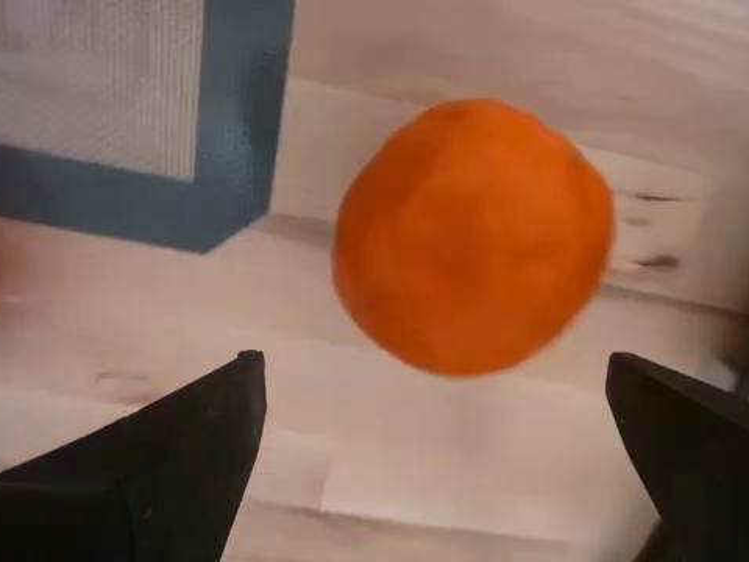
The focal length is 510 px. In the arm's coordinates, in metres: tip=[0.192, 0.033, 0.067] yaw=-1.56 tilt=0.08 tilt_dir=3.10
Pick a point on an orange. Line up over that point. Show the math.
Orange: at (472, 234)
Spot straight below the gripper: (438, 328)
Gap right in the picture ~ 0.007 m
Gap up in the picture ~ 0.025 m
Picture right, in the arm's axes = (cos(yaw), sin(yaw)) = (cos(-1.56), sin(-1.56)) = (0.011, -1.000)
Picture up, in the arm's axes = (-sin(yaw), cos(yaw)) = (1.000, 0.011)
Move = gap right * picture right + gap up * picture up = 0.007 * (0.011, -1.000) + 0.025 * (1.000, 0.011) = (0.025, -0.007) m
Goal = tip + move = (0.192, 0.033) + (0.025, -0.007) = (0.217, 0.026) m
Distance to move = sqrt(0.025**2 + (-0.007)**2) = 0.026 m
Lined up before moving (within 0.02 m)? 0.026 >= 0.02, so no
